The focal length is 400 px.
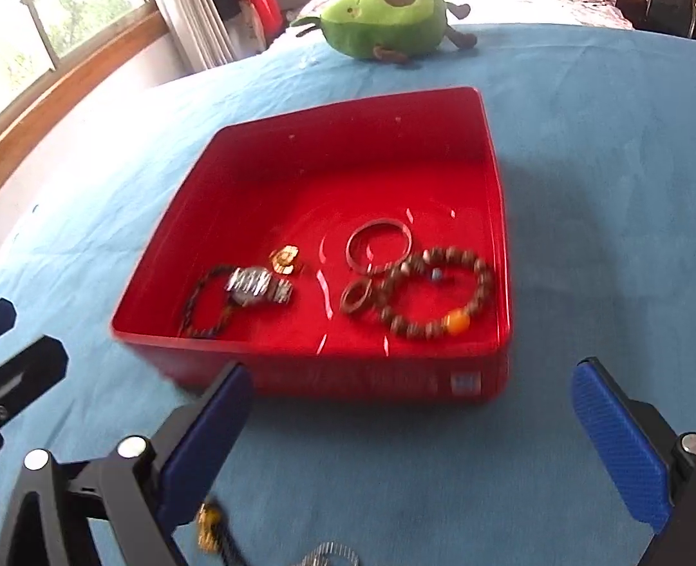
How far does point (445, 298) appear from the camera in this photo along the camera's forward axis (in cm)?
25.1

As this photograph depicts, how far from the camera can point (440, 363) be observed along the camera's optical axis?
170mm

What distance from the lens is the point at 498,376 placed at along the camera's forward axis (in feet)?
0.599

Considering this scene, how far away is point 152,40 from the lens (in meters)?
1.525

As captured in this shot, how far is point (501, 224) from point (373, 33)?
1.313 ft

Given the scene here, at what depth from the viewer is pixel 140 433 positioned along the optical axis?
0.843 ft

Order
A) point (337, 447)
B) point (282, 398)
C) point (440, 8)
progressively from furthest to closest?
point (440, 8) > point (282, 398) > point (337, 447)

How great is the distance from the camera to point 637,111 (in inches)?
12.01

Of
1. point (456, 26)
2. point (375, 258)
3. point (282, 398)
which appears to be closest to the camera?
point (282, 398)

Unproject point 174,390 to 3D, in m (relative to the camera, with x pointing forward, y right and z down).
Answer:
(0.272, -0.132, 0.081)

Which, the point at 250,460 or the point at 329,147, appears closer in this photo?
the point at 250,460

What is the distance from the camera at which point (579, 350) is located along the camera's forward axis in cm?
20.4

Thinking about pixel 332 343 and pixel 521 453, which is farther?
pixel 332 343

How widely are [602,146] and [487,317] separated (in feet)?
0.693

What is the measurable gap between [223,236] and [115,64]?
5.523 ft

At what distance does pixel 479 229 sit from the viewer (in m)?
0.278

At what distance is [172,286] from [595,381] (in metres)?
0.298

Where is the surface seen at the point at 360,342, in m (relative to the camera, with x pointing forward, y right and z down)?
(0.252, 0.008, 0.038)

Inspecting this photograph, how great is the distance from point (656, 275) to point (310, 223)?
27.5 cm

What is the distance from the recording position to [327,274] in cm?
29.5

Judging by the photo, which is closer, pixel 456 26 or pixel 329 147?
pixel 329 147

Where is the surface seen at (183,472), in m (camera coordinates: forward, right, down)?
(0.074, -0.037, 0.041)

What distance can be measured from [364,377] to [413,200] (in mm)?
172
